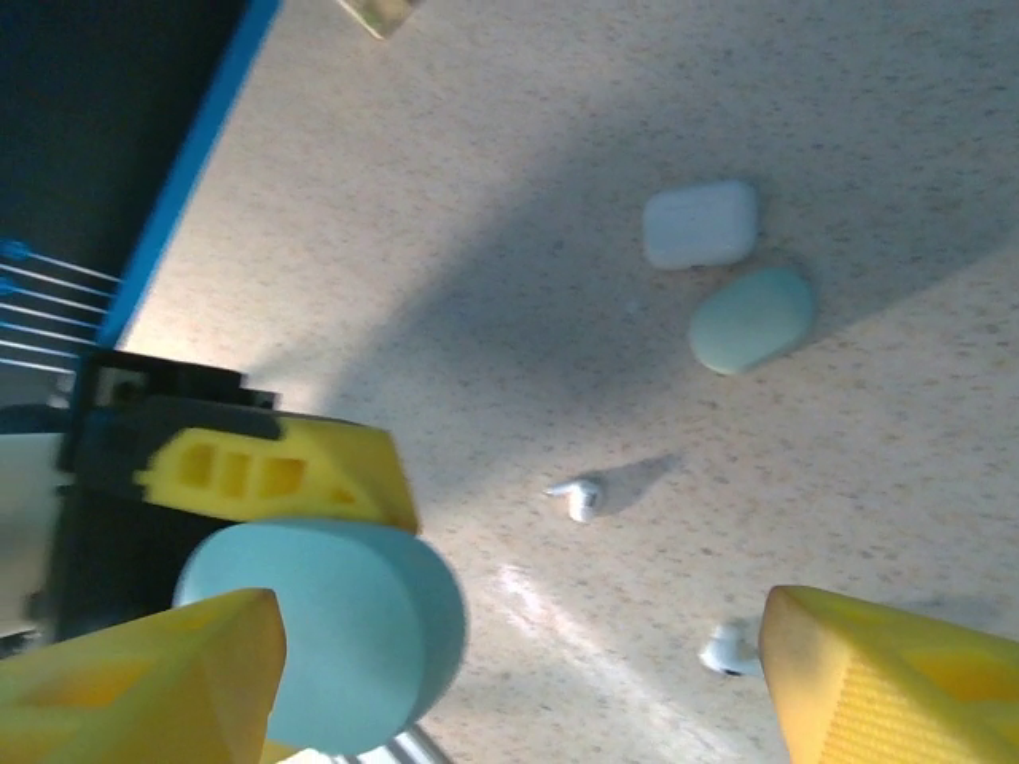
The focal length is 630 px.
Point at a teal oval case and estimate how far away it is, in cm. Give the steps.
Pixel: (750, 319)
Opposite edges: (691, 350), (810, 290)
Size in pixels = sqrt((810 - 691)**2 + (350 - 290)**2) = 133 px
Real size ~ 6.0 cm
Depth = focal length * real size / size in pixels = 630 * 6.0 / 133 = 28.4 cm
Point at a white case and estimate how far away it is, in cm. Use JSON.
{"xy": [699, 225], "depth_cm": 32.2}
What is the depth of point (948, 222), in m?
0.285
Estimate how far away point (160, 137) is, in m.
0.616
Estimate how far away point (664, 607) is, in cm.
32.0
